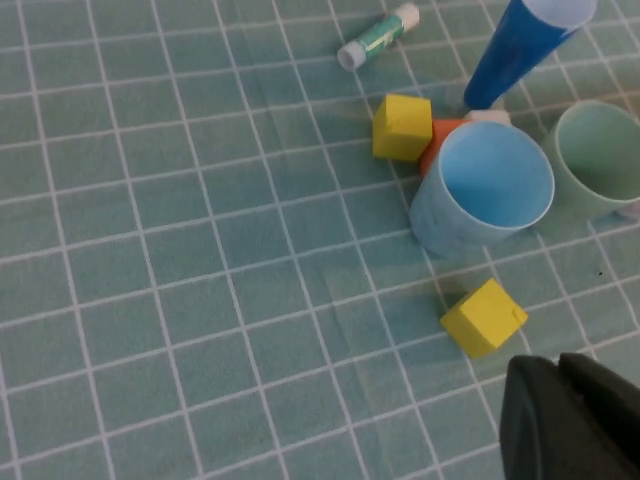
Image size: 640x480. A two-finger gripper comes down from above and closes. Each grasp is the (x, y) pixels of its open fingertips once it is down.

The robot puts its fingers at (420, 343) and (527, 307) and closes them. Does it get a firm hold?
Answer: Yes

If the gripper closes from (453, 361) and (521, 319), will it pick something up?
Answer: Yes

